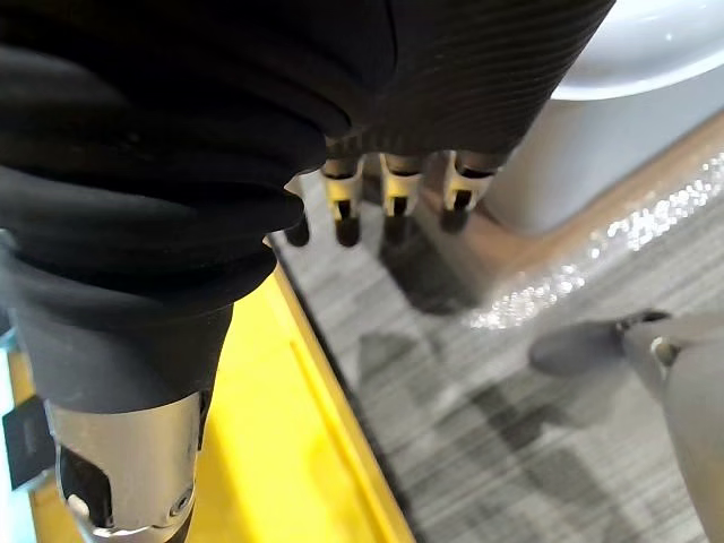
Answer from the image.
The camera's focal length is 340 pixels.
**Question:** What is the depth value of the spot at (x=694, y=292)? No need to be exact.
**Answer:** Roughly 471 millimetres from the viewpoint.

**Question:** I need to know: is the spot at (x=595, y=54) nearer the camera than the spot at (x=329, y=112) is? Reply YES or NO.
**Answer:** NO

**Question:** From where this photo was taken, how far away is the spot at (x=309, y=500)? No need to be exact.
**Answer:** The depth is 376 millimetres.

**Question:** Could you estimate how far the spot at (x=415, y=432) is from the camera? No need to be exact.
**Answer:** 550 millimetres, roughly.

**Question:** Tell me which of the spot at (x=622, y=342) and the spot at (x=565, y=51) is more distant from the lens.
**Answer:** The spot at (x=622, y=342) is deeper.

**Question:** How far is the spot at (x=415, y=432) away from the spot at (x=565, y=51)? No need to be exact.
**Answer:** About 564 millimetres.

